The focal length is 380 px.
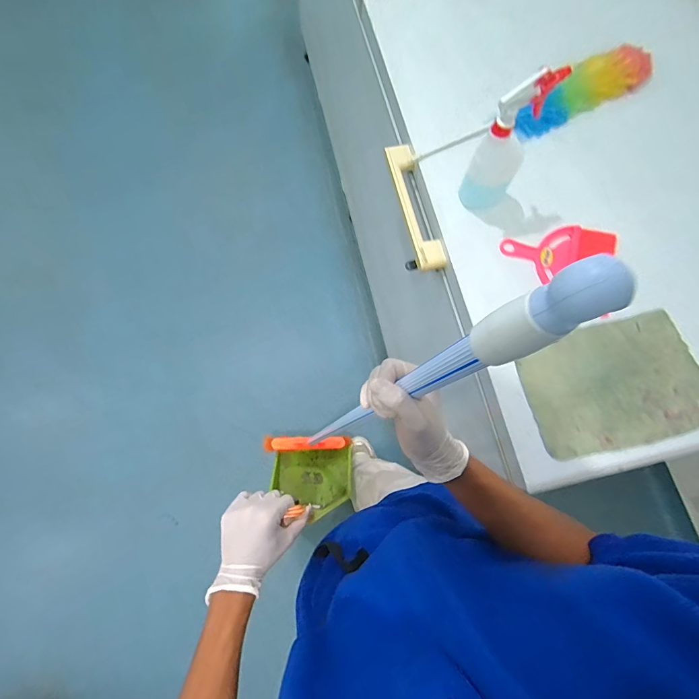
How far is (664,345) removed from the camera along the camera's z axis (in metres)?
0.656

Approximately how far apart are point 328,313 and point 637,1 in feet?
3.910

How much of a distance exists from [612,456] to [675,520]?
1119 mm

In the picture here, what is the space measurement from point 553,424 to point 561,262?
0.289 meters

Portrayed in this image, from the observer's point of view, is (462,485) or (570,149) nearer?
(462,485)

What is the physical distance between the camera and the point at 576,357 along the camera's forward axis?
2.109 ft

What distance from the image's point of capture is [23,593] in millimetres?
1308

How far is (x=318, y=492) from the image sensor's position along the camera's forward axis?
118.4 cm

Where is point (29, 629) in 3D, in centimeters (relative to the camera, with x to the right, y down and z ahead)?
(-105.3, 92.4, 124.5)

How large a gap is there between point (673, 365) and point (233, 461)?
4.078ft

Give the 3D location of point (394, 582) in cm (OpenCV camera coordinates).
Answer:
(4.2, 21.9, 35.4)

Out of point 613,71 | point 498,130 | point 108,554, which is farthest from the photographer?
point 108,554

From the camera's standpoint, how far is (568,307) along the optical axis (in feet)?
0.495

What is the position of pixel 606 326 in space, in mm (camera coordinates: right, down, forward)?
(446, -40, 656)

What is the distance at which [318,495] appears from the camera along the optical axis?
1.181 meters

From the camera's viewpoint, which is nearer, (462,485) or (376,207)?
(462,485)

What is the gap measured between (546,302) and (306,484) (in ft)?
3.756

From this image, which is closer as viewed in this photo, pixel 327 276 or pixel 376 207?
pixel 376 207

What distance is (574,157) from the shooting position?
76.5cm

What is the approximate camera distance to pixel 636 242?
2.585ft

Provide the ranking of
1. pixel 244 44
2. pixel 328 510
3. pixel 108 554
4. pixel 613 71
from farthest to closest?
pixel 244 44
pixel 108 554
pixel 328 510
pixel 613 71

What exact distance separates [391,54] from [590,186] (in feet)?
1.683

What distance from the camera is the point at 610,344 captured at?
0.650 m
